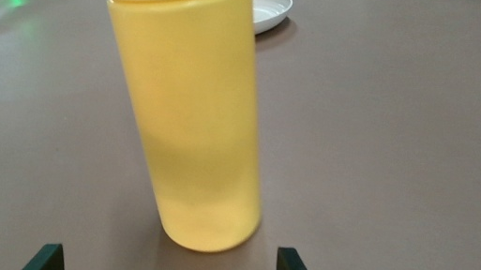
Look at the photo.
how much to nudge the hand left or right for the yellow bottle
Right by 0.006 metres
